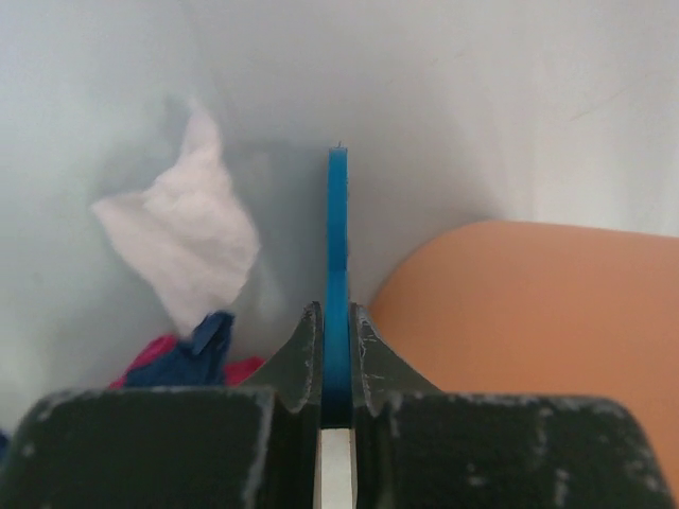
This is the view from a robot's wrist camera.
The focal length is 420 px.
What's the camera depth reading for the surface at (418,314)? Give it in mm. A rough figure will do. 223 mm
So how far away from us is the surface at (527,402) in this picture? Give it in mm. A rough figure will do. 41 mm
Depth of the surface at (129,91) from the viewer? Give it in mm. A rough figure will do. 171 mm
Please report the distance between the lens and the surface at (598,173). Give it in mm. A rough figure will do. 380 mm
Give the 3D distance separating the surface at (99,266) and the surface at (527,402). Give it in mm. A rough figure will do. 187 mm
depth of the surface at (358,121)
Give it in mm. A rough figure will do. 232 mm
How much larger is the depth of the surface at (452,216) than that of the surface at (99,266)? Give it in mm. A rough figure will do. 107 mm
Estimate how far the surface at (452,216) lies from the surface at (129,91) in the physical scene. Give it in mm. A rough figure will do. 205 mm
